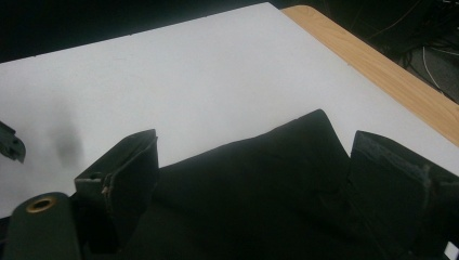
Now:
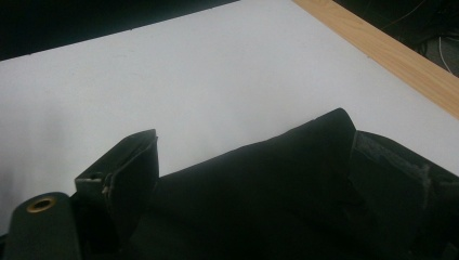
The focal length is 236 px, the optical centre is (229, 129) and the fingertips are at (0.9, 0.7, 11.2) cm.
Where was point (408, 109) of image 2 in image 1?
[381, 112]
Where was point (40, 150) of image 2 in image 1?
[46, 144]
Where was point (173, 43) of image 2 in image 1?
[171, 48]
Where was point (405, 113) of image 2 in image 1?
[378, 114]
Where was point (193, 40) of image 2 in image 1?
[189, 46]
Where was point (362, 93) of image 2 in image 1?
[340, 97]
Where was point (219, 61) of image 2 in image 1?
[213, 65]
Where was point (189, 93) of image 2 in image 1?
[186, 94]
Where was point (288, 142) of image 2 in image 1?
[274, 139]
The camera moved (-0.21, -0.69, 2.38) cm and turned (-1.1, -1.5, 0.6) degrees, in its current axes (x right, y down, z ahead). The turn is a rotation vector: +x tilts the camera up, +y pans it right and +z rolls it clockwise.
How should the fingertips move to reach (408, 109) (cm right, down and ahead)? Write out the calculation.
Match in image 1: (381, 112)
Lens distortion: small
Without the rotation = (381, 112) rotated by (1.1, 1.5, -0.6) degrees = (390, 105)
Parallax in x = 390 - 408 = -18 px
Pixels from centre = 390 - 229 = 161 px
Depth = (focal length × move right - pixels from centre × move ahead) / parallax = (236 × (-0.21) - 161 × 2.38) / (-18) = (-49.56 - 383.18) / (-18) = -432.74 / (-18) = 24.0 cm
Right of the camera ≈ 18.4 cm
Down from the camera ≈ -2.0 cm
From the fingertips = (right, down, depth) - fingertips = (18.4, -2.0, 24.0) - (0.9, 0.7, 11.2) = (17.5, -2.7, 12.8) cm
Would closing now pinch that exact spot? no
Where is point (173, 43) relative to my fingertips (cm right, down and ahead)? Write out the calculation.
Match in image 1: (171, 48)
Lens distortion: small
Without the rotation = (171, 48) rotated by (1.1, 1.5, -0.6) degrees = (176, 44)
Parallax in x = 176 - 173 = 3 px, too small to triangulate
Estimated depth ≈ 30.7 cm
Right of the camera = (x - centre x) × depth / focal length = (173 - 229) × 30.7 / 236 = -7.3 cm
Down from the camera = (y - centre y) × depth / focal length = (43 - 129) × 30.7 / 236 = -11.2 cm
From the fingertips = (right, down, depth) - fingertips = (-7.3, -11.2, 30.7) - (0.9, 0.7, 11.2) = (-8.2, -11.9, 19.5) cm
Would closing now pinch that exact spot? no
